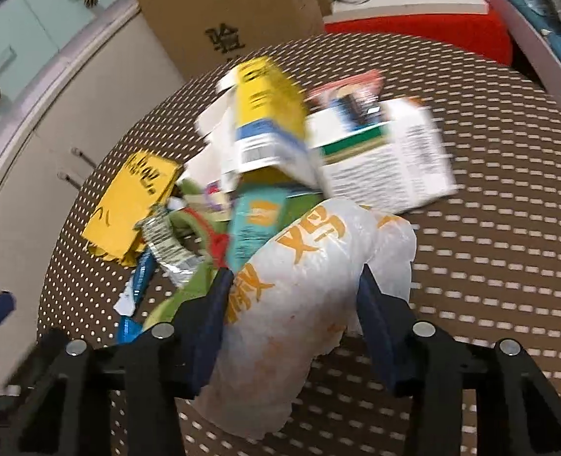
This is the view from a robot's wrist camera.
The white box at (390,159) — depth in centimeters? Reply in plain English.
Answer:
16.2 cm, roughly.
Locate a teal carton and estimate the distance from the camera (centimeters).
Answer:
(255,223), 19.3 cm
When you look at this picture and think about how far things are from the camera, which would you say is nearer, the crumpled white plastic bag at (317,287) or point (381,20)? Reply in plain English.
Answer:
That's the crumpled white plastic bag at (317,287).
